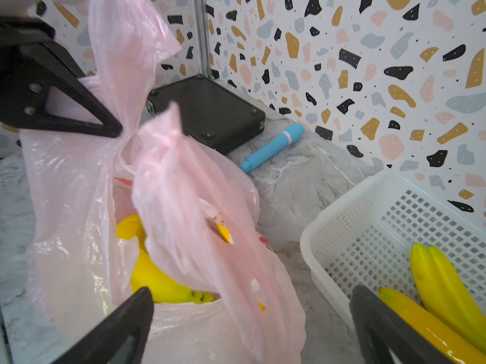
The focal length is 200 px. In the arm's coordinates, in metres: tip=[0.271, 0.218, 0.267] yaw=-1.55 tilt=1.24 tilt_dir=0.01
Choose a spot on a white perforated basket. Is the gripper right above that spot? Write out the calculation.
White perforated basket: at (359, 238)
Spot straight below the gripper: (242, 361)
Gap right in the image ≈ 0.217 m
Gap up in the image ≈ 0.176 m
Image right, in the arm's axes = (cos(yaw), sin(yaw)) = (cos(-1.55), sin(-1.55)) = (0.021, -1.000)
Image up, in the arm's axes = (-sin(yaw), cos(yaw)) = (1.000, 0.021)
Move = gap right · image right + gap up · image up = 0.217 · (0.021, -1.000) + 0.176 · (1.000, 0.021) = (0.181, -0.213) m
Target = tip + move = (0.271, 0.218) + (0.181, -0.213) = (0.452, 0.005) m
Length of the move = √(0.181² + (-0.213)²) = 0.280 m
Lined up (within 0.02 m)? 0.280 ≥ 0.02, so no
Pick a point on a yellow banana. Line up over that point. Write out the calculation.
Yellow banana: at (438, 334)
Spot straight below the gripper: (242, 361)
Gap right in the image ≈ 0.211 m
Gap up in the image ≈ 0.018 m
Image right, in the arm's axes = (cos(yaw), sin(yaw)) = (cos(-1.55), sin(-1.55)) = (0.021, -1.000)
Image up, in the arm's axes = (-sin(yaw), cos(yaw)) = (1.000, 0.021)
Move = gap right · image right + gap up · image up = 0.211 · (0.021, -1.000) + 0.018 · (1.000, 0.021) = (0.022, -0.211) m
Target = tip + move = (0.271, 0.218) + (0.022, -0.211) = (0.293, 0.007) m
Length of the move = √(0.022² + (-0.211)²) = 0.212 m
Already lined up (within 0.02 m)? 0.212 ≥ 0.02, so no
